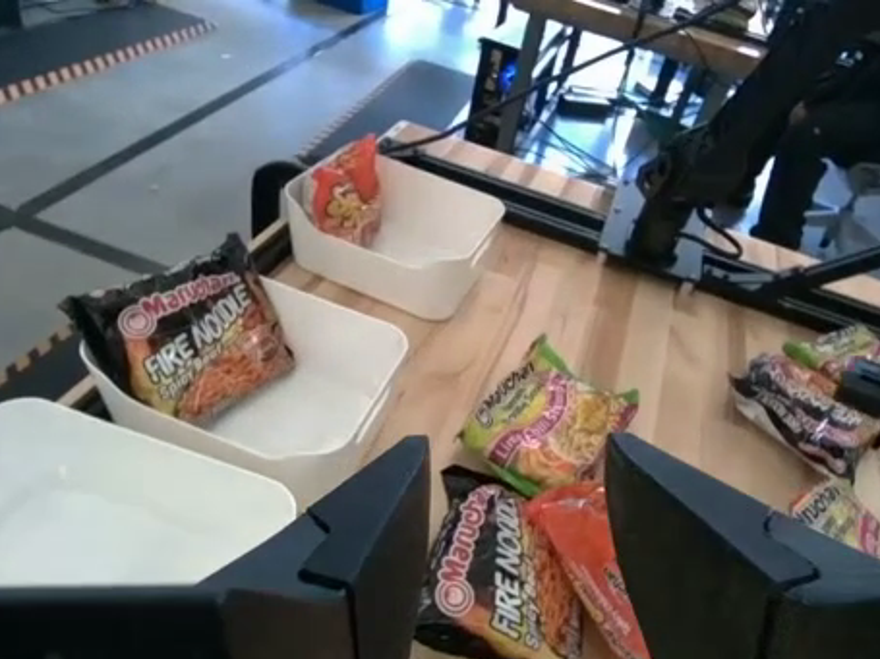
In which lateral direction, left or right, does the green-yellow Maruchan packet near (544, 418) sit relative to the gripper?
My answer: right.
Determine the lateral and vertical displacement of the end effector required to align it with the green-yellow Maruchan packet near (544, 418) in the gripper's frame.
You'd move 0.059 m to the right and 0.169 m down.
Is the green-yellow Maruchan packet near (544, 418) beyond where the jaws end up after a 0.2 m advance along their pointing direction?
Yes.
